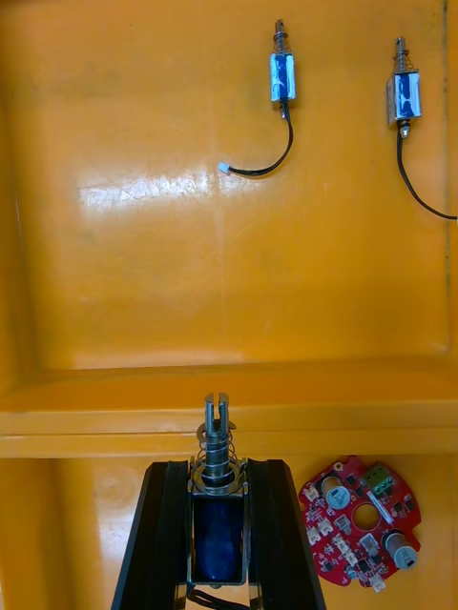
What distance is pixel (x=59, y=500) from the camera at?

0.302 m

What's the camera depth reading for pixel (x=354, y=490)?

0.267 m

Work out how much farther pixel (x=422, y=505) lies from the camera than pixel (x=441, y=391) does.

0.065 m

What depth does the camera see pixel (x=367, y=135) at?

0.243 m

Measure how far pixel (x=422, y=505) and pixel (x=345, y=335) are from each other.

0.139 m

